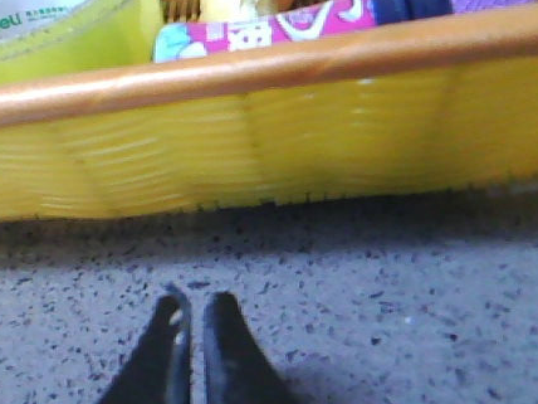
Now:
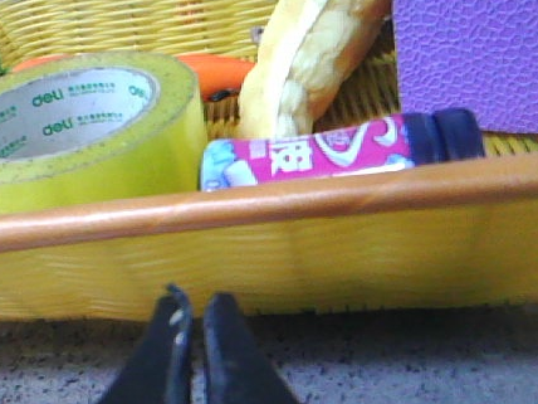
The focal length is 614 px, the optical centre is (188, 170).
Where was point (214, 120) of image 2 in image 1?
[175, 17]
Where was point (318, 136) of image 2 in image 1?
[280, 16]
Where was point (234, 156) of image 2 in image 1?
[189, 39]
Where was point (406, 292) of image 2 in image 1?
[368, 177]
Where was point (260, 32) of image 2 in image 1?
out of view
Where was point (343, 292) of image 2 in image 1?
[303, 179]
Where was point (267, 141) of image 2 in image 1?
[225, 23]
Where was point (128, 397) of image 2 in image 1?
on the gripper
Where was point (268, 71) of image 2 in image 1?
out of view
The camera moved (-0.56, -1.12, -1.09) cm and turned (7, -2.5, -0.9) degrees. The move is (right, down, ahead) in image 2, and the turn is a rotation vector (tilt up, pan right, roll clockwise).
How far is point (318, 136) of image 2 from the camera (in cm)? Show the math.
Same point in image 1: (280, 16)
Lens distortion: small
Corrected for the turn = (280, 16) rotated by (-7, 2.5, 0.9) degrees = (307, 95)
Shift in y = 95 - 136 = -41 px
Pixels from centre = 95 - 170 = -75 px
Depth = (focal length × move down - pixels from centre × move ahead) / shift = (614 × (-1.12) - (-75) × (-1.09)) / (-41) = (-687.68 - 81.75) / (-41) = -769.43 / (-41) = 18.8 cm
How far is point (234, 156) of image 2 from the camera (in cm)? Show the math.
Same point in image 1: (189, 39)
Lens distortion: small
Corrected for the turn = (189, 39) rotated by (-7, 2.5, 0.9) degrees = (217, 116)
Shift in y = 116 - 156 = -40 px
Pixels from centre = 116 - 170 = -54 px
Depth = (focal length × move down - pixels from centre × move ahead) / shift = (614 × (-1.12) - (-54) × (-1.09)) / (-40) = (-687.68 - 58.86) / (-40) = -746.54 / (-40) = 18.7 cm
